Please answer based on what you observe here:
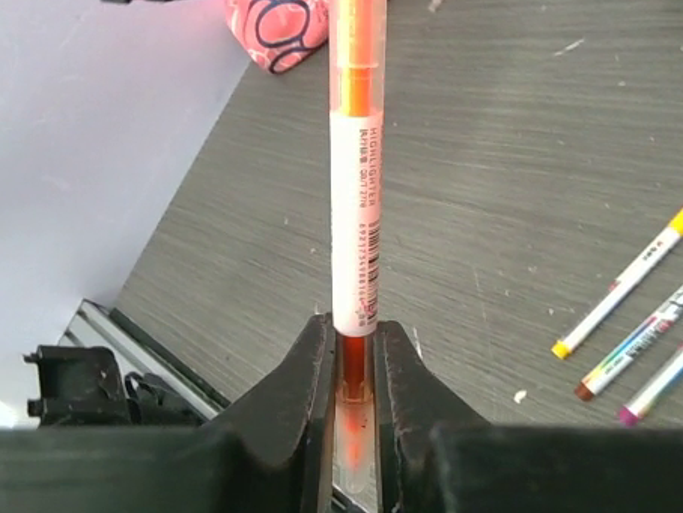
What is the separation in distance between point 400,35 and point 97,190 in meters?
0.408

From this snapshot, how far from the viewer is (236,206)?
24.99 inches

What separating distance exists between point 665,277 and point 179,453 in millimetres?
359

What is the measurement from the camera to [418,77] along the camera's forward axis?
539 mm

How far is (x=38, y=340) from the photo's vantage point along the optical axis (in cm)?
73.0

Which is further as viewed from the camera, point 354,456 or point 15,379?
point 15,379

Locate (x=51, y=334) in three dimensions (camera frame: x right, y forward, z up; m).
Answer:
(-0.356, 0.738, -0.096)

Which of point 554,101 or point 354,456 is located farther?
point 554,101

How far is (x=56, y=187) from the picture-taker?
0.697m

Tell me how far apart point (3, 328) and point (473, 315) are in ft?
1.869

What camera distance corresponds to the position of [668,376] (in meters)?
0.305

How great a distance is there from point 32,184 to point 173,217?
0.158 m

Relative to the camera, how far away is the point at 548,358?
14.10 inches

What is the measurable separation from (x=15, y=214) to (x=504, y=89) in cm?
54.6

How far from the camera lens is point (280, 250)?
56.1 centimetres

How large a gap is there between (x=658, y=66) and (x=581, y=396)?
0.232m

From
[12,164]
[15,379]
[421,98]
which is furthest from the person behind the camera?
[12,164]

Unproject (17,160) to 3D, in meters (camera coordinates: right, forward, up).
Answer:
(-0.358, 0.664, 0.106)

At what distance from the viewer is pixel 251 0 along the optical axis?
65.4 centimetres

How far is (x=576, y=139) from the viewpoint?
40.9 centimetres

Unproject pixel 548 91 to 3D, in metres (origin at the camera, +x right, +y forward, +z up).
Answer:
(0.157, 0.441, 0.125)

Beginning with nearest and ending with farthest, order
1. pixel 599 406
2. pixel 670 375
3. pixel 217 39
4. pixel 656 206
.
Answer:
pixel 670 375 < pixel 599 406 < pixel 656 206 < pixel 217 39

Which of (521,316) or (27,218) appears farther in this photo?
(27,218)
